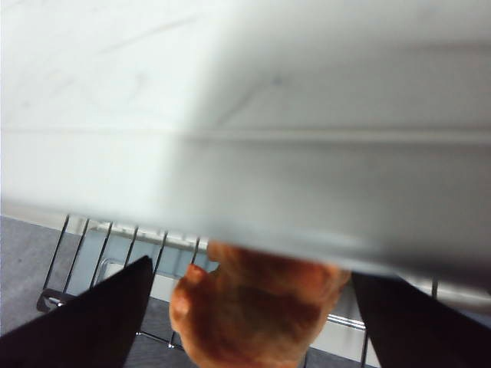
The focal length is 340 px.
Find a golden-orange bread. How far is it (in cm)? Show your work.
Position in the image: (235, 322)
Opposite edges: (172, 297), (322, 328)
Size in pixels = √((322 - 172)² + (328 - 297)²) = 153 px
Real size ≈ 5.1 cm
Distance = focal length · real size / size in pixels = 340 · 5.1 / 153 = 11.3 cm
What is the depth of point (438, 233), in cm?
6.7
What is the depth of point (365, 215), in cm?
7.1
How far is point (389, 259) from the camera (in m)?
0.071
